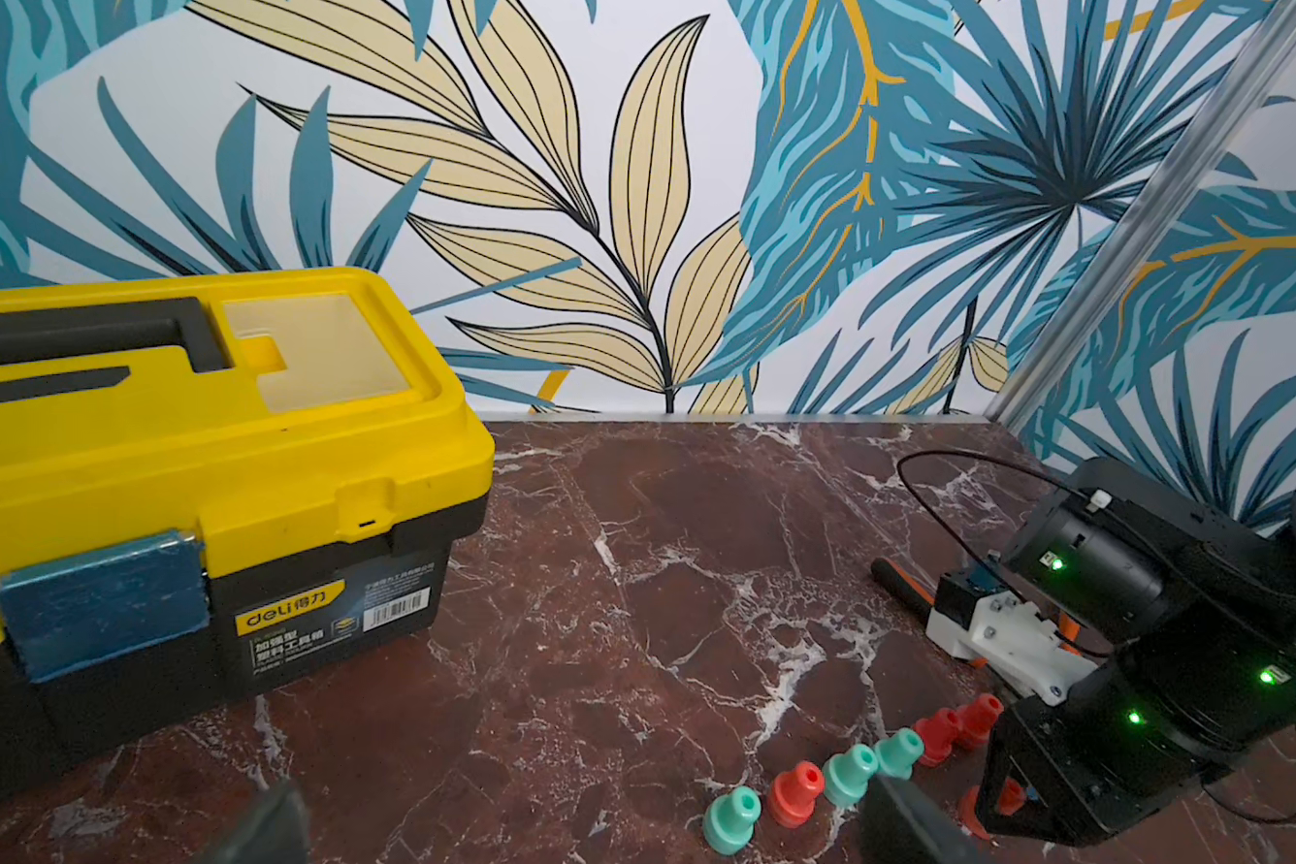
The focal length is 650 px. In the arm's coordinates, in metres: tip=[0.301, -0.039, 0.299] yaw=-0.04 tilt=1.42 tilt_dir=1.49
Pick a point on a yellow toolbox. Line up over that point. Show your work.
Yellow toolbox: at (57, 461)
Where the gripper would land: below the image
Gap right in the image ≈ -0.182 m
Gap up in the image ≈ 0.150 m
Image right, in the arm's axes = (cos(yaw), sin(yaw)) = (cos(-0.04), sin(-0.04)) = (0.999, -0.040)
Image up, in the arm's axes = (-sin(yaw), cos(yaw)) = (0.040, 0.999)
Move = gap right × image right + gap up × image up = -0.182 × (0.999, -0.040) + 0.150 × (0.040, 0.999) = (-0.176, 0.157) m
Target = tip + move = (0.301, -0.039) + (-0.176, 0.157) = (0.125, 0.118) m
Length of the move = √((-0.176)² + 0.157²) = 0.236 m
Lined up before the move (within 0.02 m)? 0.236 ≥ 0.02, so no
